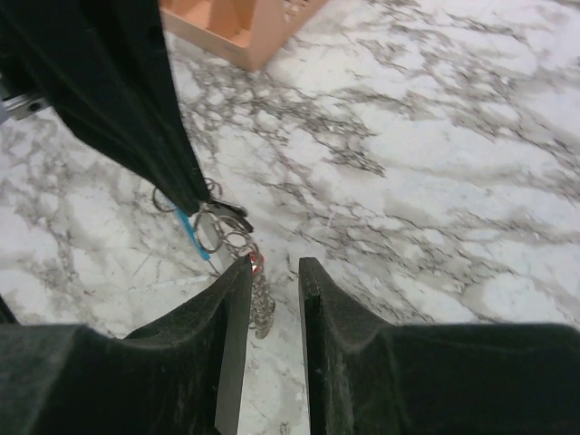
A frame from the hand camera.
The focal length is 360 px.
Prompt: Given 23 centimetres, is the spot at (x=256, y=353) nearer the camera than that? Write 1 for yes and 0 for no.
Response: 0

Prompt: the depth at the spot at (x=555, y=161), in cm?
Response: 35.2 centimetres.

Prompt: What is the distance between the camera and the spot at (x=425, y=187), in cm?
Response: 36.8 centimetres.

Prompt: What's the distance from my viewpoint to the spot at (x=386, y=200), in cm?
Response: 37.1 centimetres.

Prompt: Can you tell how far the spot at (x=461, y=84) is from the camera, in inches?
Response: 16.3 inches.

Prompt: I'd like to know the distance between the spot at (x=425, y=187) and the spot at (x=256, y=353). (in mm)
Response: 236 millimetres.

